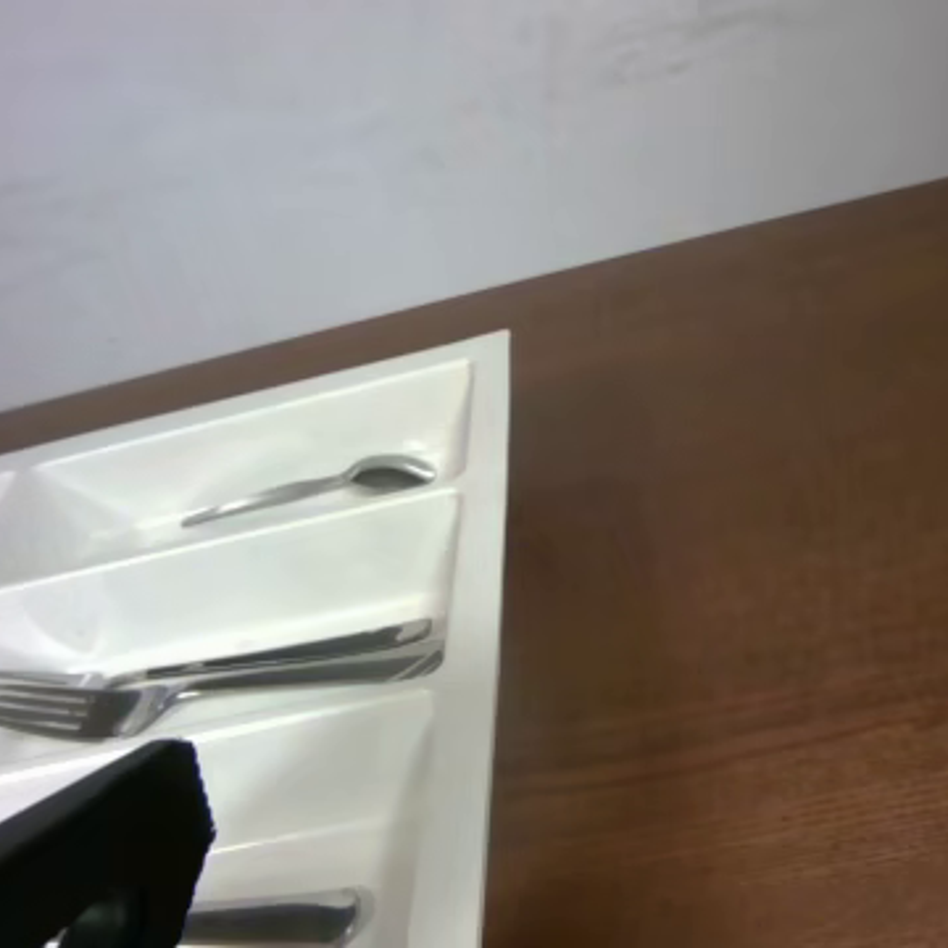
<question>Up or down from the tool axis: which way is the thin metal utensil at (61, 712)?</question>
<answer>down</answer>
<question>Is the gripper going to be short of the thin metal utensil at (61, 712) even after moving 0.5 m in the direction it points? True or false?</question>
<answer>false</answer>
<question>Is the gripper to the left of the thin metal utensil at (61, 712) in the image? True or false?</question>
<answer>false</answer>
